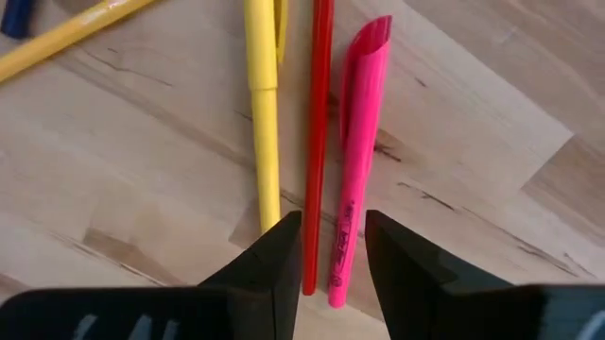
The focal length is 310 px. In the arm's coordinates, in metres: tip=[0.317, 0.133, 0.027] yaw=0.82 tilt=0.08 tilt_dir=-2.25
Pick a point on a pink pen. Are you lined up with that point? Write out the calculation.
Pink pen: pixel (366, 60)
Where the gripper would land: (337, 186)
Offset right in the image ≈ 0.009 m
Offset up in the image ≈ 0.053 m
Image right, in the arm's axes = (cos(yaw), sin(yaw)) = (cos(0.82), sin(0.82)) = (0.682, 0.731)
Image up, in the arm's axes = (-sin(yaw), cos(yaw)) = (-0.731, 0.682)
Move = offset right × image right + offset up × image up = 0.009 × (0.682, 0.731) + 0.053 × (-0.731, 0.682) = (-0.033, 0.043) m
New position = tip + move = (0.317, 0.133) + (-0.033, 0.043) = (0.284, 0.176) m
Distance to move = √((-0.033)² + 0.043²) = 0.054 m
Lined up (within 0.02 m)? 0.054 ≥ 0.02, so no
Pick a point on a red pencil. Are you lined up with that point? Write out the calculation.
Red pencil: pixel (312, 212)
Where the gripper would land: (337, 186)
Offset right in the image ≈ -0.010 m
Offset up in the image ≈ -0.014 m
Image right, in the arm's axes = (cos(yaw), sin(yaw)) = (cos(0.82), sin(0.82)) = (0.682, 0.731)
Image up, in the arm's axes = (-sin(yaw), cos(yaw)) = (-0.731, 0.682)
Move = offset right × image right + offset up × image up = -0.010 × (0.682, 0.731) + (-0.014) × (-0.731, 0.682) = (0.003, -0.017) m
New position = tip + move = (0.317, 0.133) + (0.003, -0.017) = (0.320, 0.116) m
Distance to move = √(0.003² + (-0.017)²) = 0.017 m
Lined up (within 0.02 m)? 0.017 < 0.02, so yes
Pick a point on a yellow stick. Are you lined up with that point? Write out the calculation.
Yellow stick: pixel (17, 65)
Where the gripper would land: (337, 186)
Offset right in the image ≈ -0.132 m
Offset up in the image ≈ 0.052 m
Image right, in the arm's axes = (cos(yaw), sin(yaw)) = (cos(0.82), sin(0.82)) = (0.682, 0.731)
Image up, in the arm's axes = (-sin(yaw), cos(yaw)) = (-0.731, 0.682)
Move = offset right × image right + offset up × image up = -0.132 × (0.682, 0.731) + 0.052 × (-0.731, 0.682) = (-0.128, -0.061) m
New position = tip + move = (0.317, 0.133) + (-0.128, -0.061) = (0.189, 0.072) m
Distance to move = √((-0.128)² + (-0.061)²) = 0.142 m
Lined up (within 0.02 m)? 0.142 ≥ 0.02, so no
